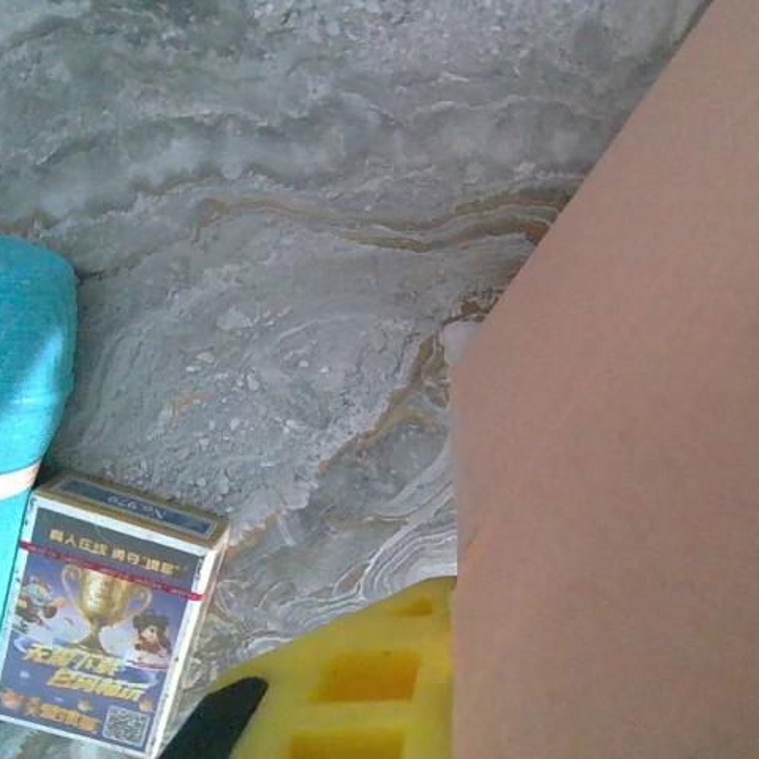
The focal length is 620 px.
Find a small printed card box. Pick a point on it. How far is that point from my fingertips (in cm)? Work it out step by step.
Where the fingertips would meet: pixel (460, 614), depth ≈ 9.3 cm
Small printed card box: pixel (103, 631), depth ≈ 20.4 cm
Forward = object depth - fingertip depth = 20.4 - 9.3 = 11.1 cm
Right of the fingertips ≈ -11.7 cm
Down from the fingertips ≈ 4.8 cm
Straight-line distance = sqrt(forward^2 + right^2 + down^2) = sqrt(11.1^2 + (-11.7)^2 + 4.8^2) = 16.8 cm
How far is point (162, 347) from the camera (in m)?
0.201
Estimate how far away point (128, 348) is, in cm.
20.1
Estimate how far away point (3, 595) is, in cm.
19.8
